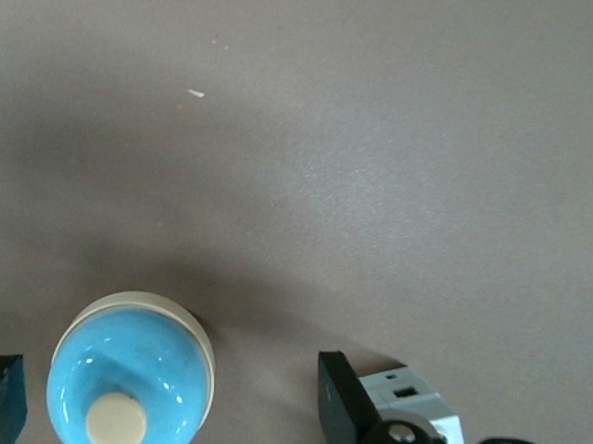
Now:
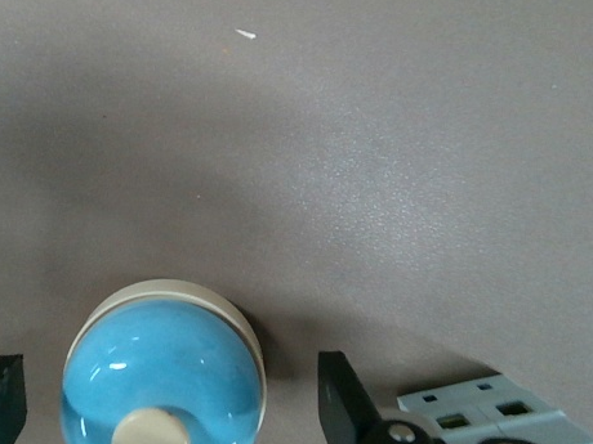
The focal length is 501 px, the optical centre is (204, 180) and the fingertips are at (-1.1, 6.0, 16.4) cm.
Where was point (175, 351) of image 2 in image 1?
[138, 349]
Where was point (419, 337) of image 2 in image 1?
[340, 334]
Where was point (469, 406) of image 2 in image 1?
[374, 391]
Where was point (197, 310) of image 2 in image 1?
[159, 318]
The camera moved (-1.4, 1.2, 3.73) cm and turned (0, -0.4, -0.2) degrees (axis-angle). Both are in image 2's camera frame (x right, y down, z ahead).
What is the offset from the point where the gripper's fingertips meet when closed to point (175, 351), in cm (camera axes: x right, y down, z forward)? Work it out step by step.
In image 1: (138, 349)
Lens distortion: small
With the camera's turn undone = (138, 349) rotated by (0, 0.4, 0.2) degrees = (141, 349)
Shift in x = 141 - 175 = -34 px
Pixels from centre = 141 - 204 = -63 px
Depth = (focal length * move right - pixels from centre * move ahead) / shift = (501 * (-1.4) - (-63) * 3.73) / (-34) = (-701.4 - (-234.99)) / (-34) = -466.41 / (-34) = 13.7 cm
Right of the camera = (x - centre x) * depth / focal length = (175 - 204) * 13.7 / 501 = -0.8 cm
Down from the camera = (y - centre y) * depth / focal length = (351 - 180) * 13.7 / 501 = 4.7 cm
Offset = (right, down, depth) - fingertips = (-0.8, 4.7, 13.7) - (-1.1, 6.0, 16.4) = (0.3, -1.3, -2.7) cm
Would the fingertips close on that exact spot? maybe
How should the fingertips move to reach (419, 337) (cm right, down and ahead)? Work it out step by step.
In image 1: (340, 334)
Lens distortion: small
With the camera's turn undone = (340, 334) rotated by (0, 0.4, 0.2) degrees = (343, 335)
Shift in x = 343 - 419 = -76 px
Pixels from centre = 343 - 204 = 139 px
Depth = (focal length * move right - pixels from centre * move ahead) / shift = (501 * (-1.4) - 139 * 3.73) / (-76) = (-701.4 - 518.47) / (-76) = -1219.87 / (-76) = 16.1 cm
Right of the camera = (x - centre x) * depth / focal length = (419 - 204) * 16.1 / 501 = 6.9 cm
Down from the camera = (y - centre y) * depth / focal length = (337 - 180) * 16.1 / 501 = 5.0 cm
Offset = (right, down, depth) - fingertips = (6.9, 5.0, 16.1) - (-1.1, 6.0, 16.4) = (8.0, -1.0, -0.3) cm
Would the fingertips close on that exact spot? no
